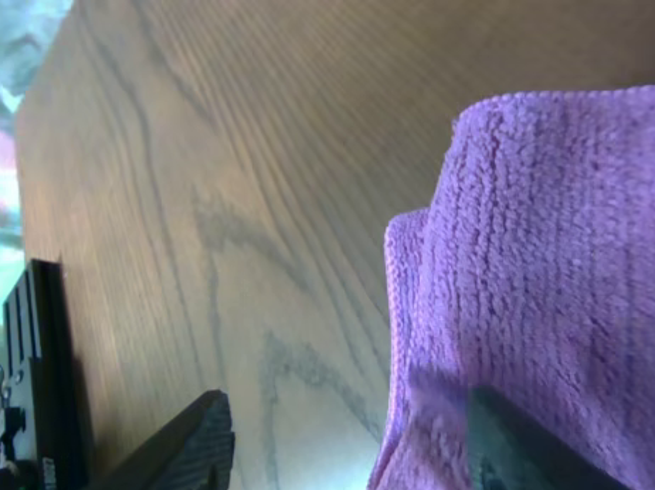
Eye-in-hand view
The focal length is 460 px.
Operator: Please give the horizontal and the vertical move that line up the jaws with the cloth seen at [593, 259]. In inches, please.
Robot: 2 inches to the right, 1 inch up
